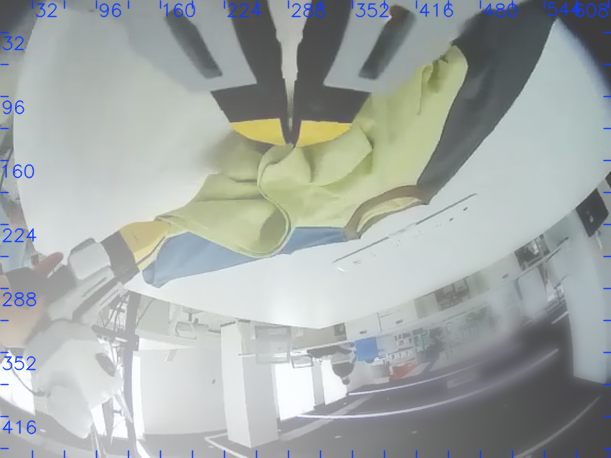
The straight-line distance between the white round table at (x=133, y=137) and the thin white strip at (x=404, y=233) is 15.6 in.
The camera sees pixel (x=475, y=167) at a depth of 9.3 in.
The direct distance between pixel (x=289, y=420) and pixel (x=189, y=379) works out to 111.2 in.
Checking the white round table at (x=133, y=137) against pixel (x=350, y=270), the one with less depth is the white round table at (x=133, y=137).
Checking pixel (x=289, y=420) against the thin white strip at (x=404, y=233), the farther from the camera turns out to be pixel (x=289, y=420).
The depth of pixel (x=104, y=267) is 4.3 in.
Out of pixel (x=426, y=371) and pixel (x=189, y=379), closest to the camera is pixel (x=189, y=379).
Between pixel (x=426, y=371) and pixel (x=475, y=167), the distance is 282.7 in.
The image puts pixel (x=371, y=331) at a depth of 81.0 in.
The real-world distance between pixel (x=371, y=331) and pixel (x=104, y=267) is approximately 92.3 in.
